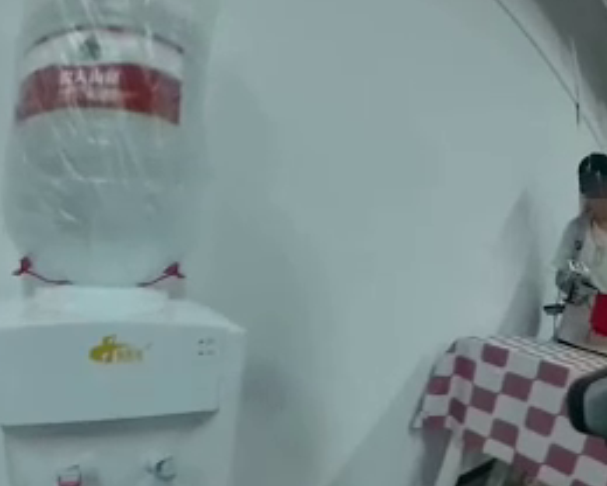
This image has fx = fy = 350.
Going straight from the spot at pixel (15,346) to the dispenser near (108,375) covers 0.09 m.
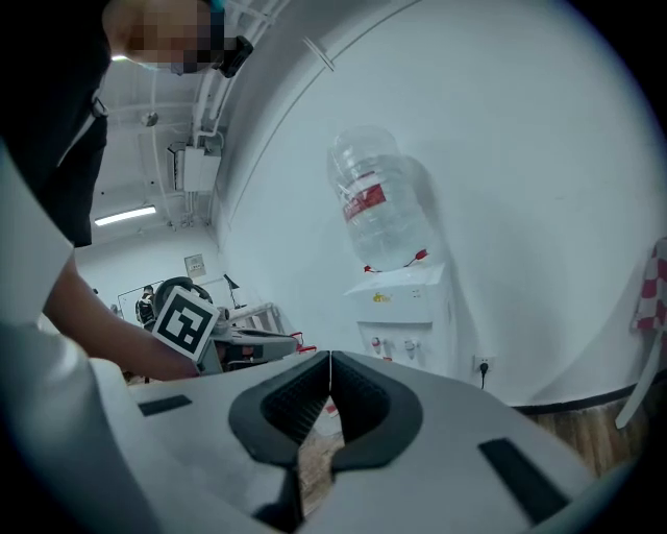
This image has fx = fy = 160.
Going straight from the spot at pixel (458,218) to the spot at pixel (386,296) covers 0.38 m.
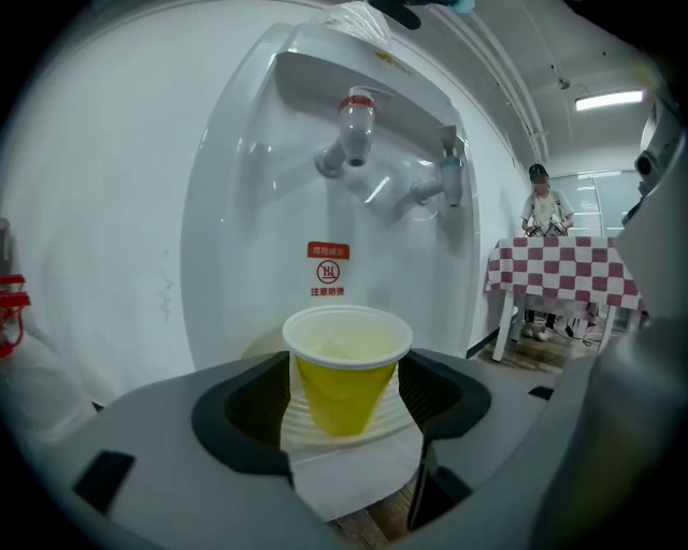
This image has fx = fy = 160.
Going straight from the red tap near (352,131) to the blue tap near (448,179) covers 0.10 m.
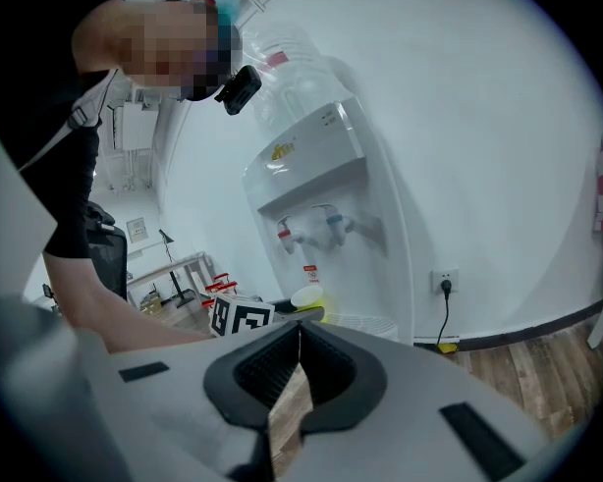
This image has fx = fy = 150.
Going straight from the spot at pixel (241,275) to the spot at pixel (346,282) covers 0.96 m.
